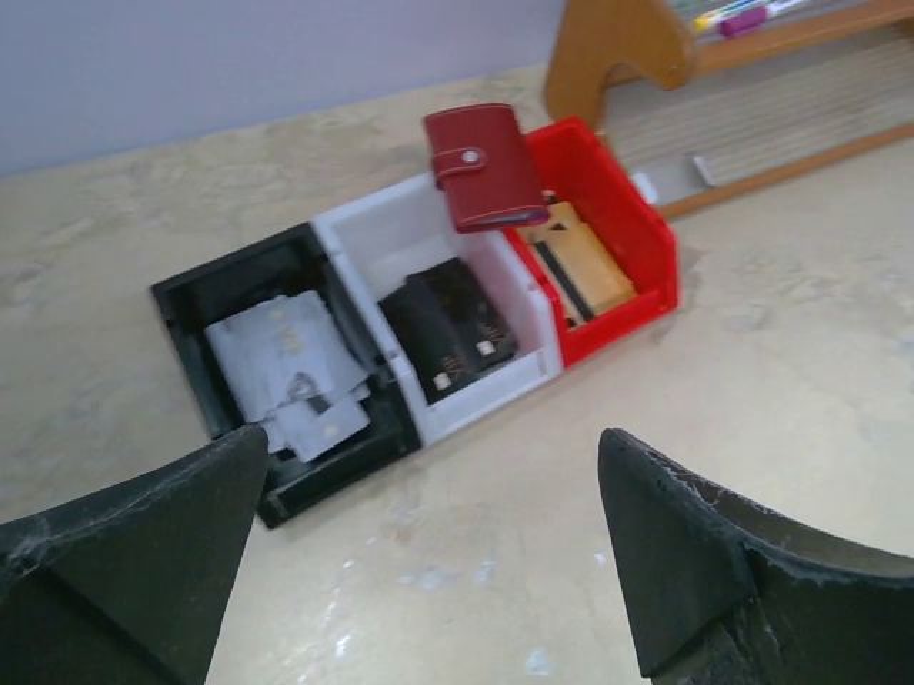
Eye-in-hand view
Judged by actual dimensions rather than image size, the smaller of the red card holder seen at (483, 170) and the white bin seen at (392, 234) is the red card holder.
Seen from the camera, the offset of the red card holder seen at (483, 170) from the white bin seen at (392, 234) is 7.4 cm to the right, 3.6 cm up and 5.5 cm back.
